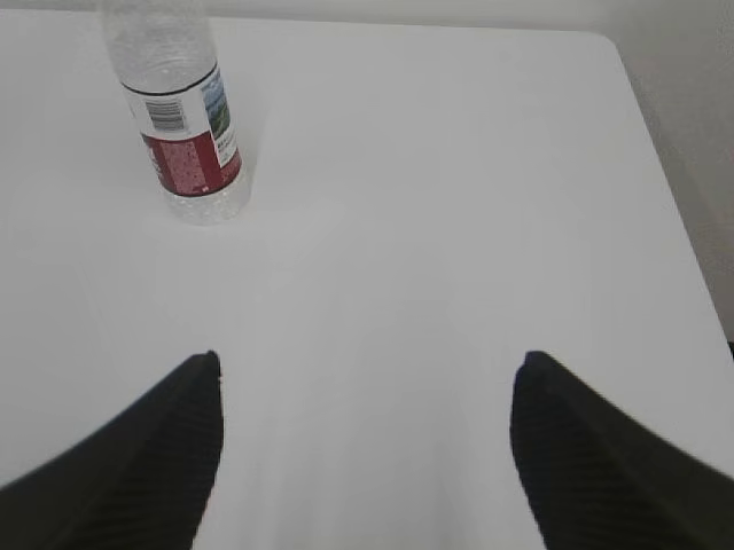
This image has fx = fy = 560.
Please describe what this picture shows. A clear plastic bottle with a red and white label stands on a plain white surface, with two dark gripper fingers visible in the lower corners.
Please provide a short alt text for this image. Labelled bottle on a white tabletop
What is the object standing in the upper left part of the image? A clear plastic bottle
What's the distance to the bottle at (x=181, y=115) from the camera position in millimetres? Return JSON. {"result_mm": 360}
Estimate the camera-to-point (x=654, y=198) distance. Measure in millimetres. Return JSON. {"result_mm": 471}
